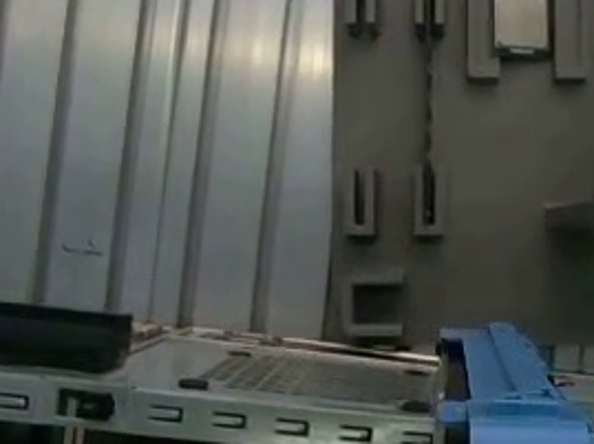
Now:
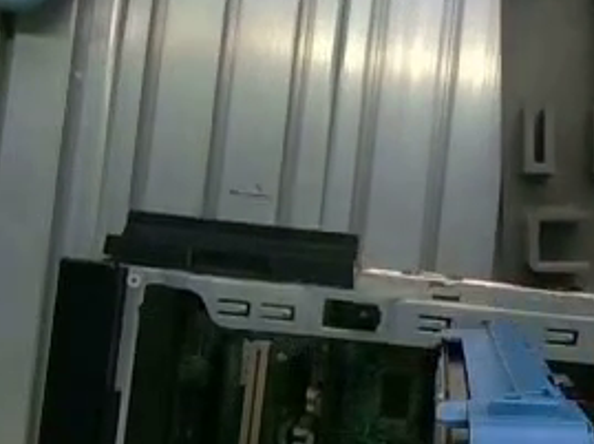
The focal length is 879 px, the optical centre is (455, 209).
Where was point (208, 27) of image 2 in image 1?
[43, 85]
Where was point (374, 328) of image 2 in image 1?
[106, 417]
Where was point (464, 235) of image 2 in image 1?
[294, 292]
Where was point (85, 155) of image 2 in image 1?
out of view
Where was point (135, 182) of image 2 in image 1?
out of view
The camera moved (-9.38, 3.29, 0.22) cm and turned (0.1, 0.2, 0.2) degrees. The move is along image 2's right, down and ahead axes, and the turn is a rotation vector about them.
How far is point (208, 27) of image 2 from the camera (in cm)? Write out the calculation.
Match in image 1: (43, 85)
Lens distortion: small
Without the rotation = (43, 85) rotated by (-0.1, -0.2, -0.2) degrees = (39, 88)
Parallax in x = 39 - 208 = -169 px
Pixels from centre = 39 - 455 = -416 px
Depth = (focal length * move right - pixels from centre * move ahead) / parallax = (879 * (-9.38) - (-416) * 0.22) / (-169) = (-8245.02 - (-91.52)) / (-169) = -8153.5 / (-169) = 48.2 cm
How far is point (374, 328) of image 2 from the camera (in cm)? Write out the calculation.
Match in image 1: (106, 417)
Lens distortion: small
Without the rotation = (106, 417) rotated by (-0.1, -0.2, -0.2) degrees = (103, 420)
Parallax in x = 103 - 374 = -271 px
Pixels from centre = 103 - 455 = -352 px
Depth = (focal length * move right - pixels from centre * move ahead) / parallax = (879 * (-9.38) - (-352) * 0.22) / (-271) = (-8245.02 - (-77.44)) / (-271) = -8167.58 / (-271) = 30.1 cm
